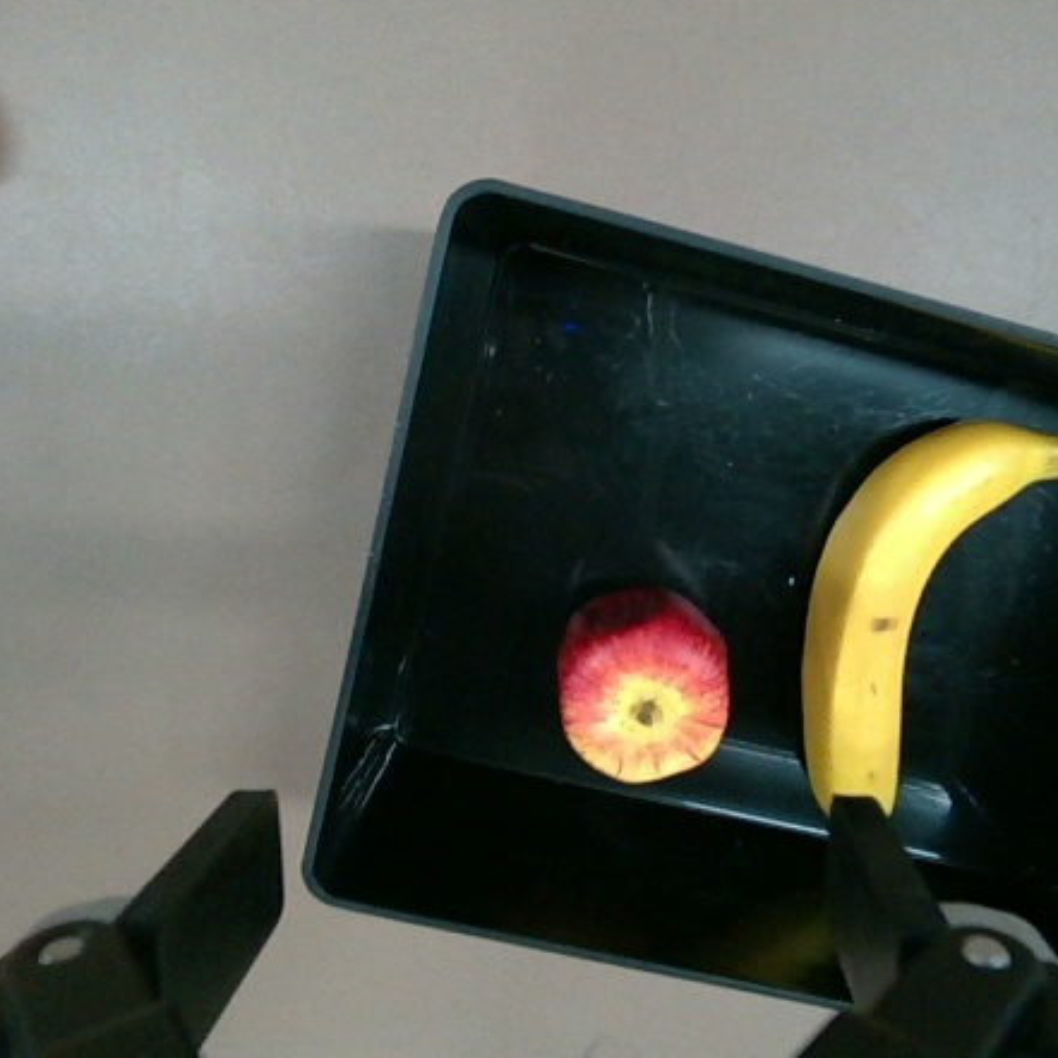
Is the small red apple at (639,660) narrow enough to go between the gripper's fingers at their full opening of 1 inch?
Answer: No.
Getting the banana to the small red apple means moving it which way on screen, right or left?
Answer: left
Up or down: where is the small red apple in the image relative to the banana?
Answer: down
